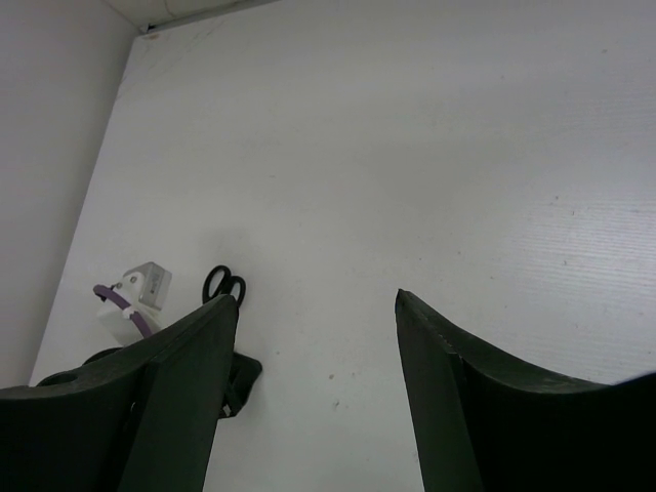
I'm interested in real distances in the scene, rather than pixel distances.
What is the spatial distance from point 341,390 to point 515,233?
22.3cm

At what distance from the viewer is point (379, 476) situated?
36.8 centimetres

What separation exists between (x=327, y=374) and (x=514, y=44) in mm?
385

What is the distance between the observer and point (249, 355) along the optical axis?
46.4 centimetres

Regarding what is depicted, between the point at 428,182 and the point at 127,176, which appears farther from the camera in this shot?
the point at 127,176

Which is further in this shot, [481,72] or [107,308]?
[481,72]

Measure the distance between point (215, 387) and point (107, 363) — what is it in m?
0.042

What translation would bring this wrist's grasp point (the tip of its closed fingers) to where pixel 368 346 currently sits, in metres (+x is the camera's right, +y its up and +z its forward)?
(0.043, -0.078, 0.253)

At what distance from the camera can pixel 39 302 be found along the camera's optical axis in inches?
26.44

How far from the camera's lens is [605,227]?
0.333 metres

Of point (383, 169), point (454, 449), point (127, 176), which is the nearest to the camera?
point (454, 449)

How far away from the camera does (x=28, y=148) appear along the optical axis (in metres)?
0.643

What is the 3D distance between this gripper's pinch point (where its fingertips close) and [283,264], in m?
0.326

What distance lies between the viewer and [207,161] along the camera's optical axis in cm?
57.4

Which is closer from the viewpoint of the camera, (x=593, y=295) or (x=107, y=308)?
(x=593, y=295)

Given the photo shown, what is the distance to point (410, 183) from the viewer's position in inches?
16.62

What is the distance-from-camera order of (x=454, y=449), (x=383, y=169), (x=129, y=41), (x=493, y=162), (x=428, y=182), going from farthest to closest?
(x=129, y=41) > (x=383, y=169) > (x=428, y=182) > (x=493, y=162) > (x=454, y=449)

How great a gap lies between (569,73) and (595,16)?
0.059 m

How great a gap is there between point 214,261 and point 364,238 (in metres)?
0.207

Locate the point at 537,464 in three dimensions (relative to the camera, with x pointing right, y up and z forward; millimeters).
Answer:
(28, -29, 54)

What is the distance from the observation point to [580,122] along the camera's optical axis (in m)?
0.360

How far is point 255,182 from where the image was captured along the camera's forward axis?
0.522 meters

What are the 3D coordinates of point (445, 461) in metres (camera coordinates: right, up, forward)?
(0.025, -0.046, 0.087)

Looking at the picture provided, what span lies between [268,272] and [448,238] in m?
0.210

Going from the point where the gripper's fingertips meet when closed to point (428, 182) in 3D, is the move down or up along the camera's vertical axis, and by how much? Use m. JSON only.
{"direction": "up", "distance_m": 0.086}

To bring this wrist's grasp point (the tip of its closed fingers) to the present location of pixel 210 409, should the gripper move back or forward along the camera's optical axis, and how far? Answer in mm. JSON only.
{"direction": "back", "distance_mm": 32}

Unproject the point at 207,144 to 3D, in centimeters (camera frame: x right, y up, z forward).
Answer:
(-17.7, 15.1, 58.3)
